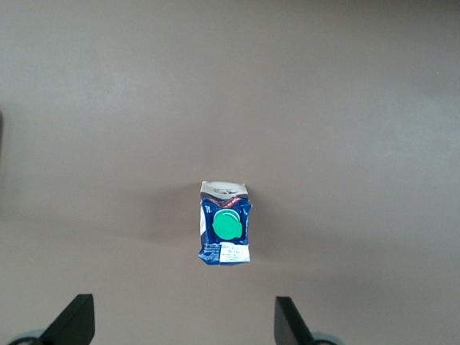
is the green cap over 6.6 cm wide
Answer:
No
